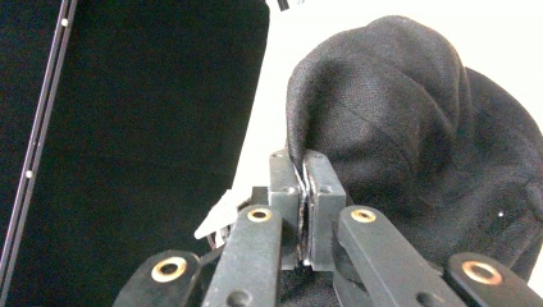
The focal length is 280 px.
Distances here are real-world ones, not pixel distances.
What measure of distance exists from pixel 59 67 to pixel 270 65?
31.18 inches

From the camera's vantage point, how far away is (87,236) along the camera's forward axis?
45.67 inches

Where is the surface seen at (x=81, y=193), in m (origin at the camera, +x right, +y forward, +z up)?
(-0.762, 1.110, -0.164)

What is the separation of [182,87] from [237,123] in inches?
12.69

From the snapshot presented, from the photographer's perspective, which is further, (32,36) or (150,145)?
(150,145)

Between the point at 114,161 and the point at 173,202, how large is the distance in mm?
326

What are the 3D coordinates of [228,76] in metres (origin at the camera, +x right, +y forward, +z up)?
(-0.205, 1.348, 0.374)

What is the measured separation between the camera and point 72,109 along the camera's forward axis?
3.392ft

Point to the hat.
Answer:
[410,120]

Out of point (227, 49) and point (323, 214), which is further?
point (227, 49)

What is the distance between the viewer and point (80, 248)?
115.5 centimetres

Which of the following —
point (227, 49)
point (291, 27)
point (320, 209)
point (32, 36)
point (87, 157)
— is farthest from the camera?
point (227, 49)

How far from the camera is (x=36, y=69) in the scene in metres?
0.950

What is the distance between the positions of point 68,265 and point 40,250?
128 millimetres

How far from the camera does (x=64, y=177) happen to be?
3.492 feet

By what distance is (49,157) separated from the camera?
102.3 centimetres

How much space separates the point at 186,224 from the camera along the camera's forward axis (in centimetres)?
139.4

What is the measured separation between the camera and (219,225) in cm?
44.2
